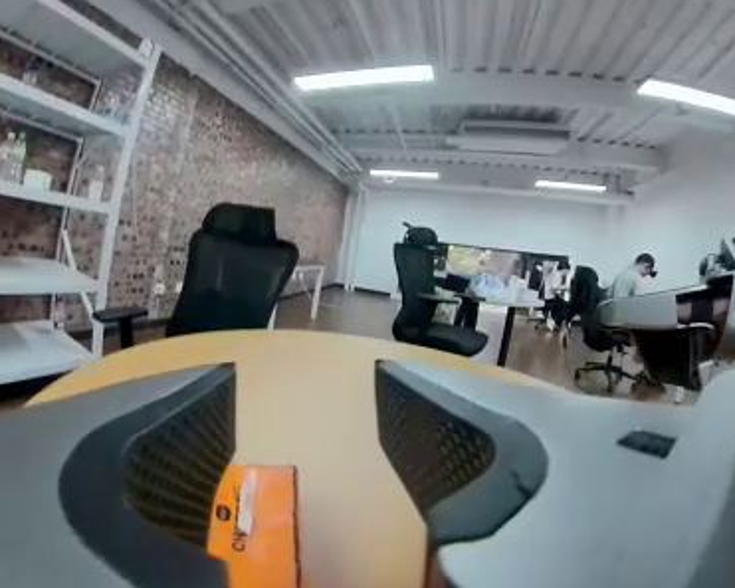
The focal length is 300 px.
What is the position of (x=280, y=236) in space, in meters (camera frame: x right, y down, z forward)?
(-1.112, -0.714, 3.696)

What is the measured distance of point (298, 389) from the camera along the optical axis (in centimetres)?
53.7

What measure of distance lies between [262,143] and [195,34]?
4.935 ft

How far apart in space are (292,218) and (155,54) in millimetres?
2919

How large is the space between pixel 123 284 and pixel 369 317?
2875mm

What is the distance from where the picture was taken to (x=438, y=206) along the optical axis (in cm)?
500.8

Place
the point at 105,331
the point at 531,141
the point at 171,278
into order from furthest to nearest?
the point at 531,141
the point at 171,278
the point at 105,331

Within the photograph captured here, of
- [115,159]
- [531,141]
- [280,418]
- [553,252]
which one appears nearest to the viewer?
[280,418]

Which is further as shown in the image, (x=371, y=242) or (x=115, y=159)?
(x=371, y=242)

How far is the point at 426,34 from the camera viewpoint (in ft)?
6.11

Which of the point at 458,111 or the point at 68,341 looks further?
the point at 458,111

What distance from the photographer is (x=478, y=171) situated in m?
4.58

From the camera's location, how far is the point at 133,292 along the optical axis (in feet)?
6.06

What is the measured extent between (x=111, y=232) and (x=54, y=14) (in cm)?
105.9

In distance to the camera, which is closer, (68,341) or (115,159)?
(68,341)

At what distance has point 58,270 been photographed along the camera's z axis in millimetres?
1061

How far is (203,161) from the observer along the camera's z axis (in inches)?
84.40

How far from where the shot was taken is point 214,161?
7.468 ft

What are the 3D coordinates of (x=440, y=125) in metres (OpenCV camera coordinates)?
(1.072, -2.188, 3.626)

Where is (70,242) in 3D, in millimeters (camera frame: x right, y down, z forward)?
(-1799, -197, 1287)

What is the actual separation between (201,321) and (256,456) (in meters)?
0.89

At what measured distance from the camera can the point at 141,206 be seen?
1.71 meters

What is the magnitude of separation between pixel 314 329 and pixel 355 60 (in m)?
2.75
